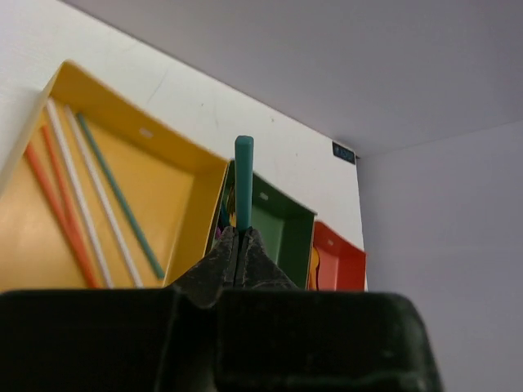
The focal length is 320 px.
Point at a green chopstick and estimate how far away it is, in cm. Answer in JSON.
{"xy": [118, 193], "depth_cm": 32.8}
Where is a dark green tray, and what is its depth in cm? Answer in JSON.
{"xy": [283, 222], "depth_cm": 52.4}
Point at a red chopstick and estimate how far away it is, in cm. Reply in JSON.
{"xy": [66, 218], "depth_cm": 29.0}
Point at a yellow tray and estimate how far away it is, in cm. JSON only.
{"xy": [169, 179], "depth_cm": 37.9}
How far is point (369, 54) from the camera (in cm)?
42.2
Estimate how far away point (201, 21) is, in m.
0.356
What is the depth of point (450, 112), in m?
0.600
